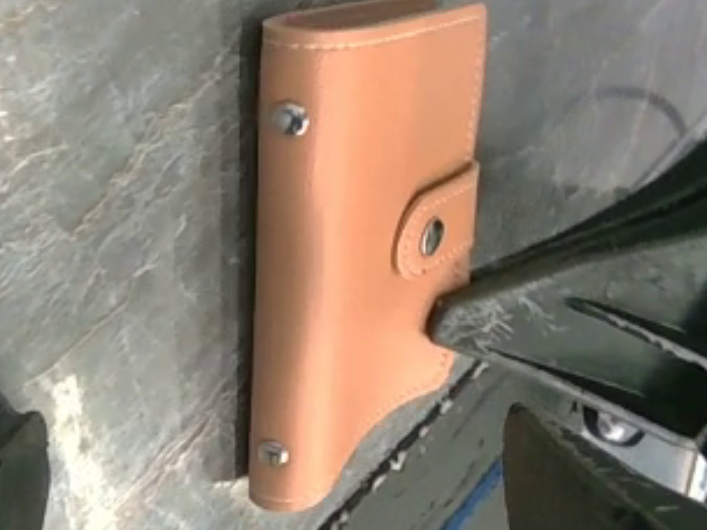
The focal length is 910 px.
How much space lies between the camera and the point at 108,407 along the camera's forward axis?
0.163 meters

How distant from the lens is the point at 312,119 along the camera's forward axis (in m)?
0.171

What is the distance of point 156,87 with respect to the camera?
15.4cm

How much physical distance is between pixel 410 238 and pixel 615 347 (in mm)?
75

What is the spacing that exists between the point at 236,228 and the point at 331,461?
2.43 inches

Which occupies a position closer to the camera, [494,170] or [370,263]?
[370,263]

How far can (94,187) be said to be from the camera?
0.147 m

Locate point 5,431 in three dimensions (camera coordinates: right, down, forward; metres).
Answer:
(-0.050, 0.024, 0.127)

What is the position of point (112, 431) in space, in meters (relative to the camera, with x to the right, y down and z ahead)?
(-0.045, 0.031, 0.166)

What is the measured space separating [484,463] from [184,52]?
243 mm

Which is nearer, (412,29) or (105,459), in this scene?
(105,459)

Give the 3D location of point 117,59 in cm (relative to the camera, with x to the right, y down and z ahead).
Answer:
(-3.8, -3.3, 14.5)

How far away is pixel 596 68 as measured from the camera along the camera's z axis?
0.352m

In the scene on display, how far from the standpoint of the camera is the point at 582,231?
0.822ft

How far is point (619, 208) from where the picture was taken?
25.3cm

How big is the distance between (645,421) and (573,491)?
0.465ft

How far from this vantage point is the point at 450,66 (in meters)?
0.207

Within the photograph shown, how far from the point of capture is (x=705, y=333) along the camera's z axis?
0.254 meters

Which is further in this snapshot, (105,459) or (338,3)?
(338,3)

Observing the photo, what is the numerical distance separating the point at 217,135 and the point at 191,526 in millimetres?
86

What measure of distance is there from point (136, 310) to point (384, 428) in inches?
4.91

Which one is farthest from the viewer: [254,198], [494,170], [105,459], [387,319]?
[494,170]

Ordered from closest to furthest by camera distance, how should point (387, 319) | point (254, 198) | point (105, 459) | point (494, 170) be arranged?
point (105, 459) → point (254, 198) → point (387, 319) → point (494, 170)
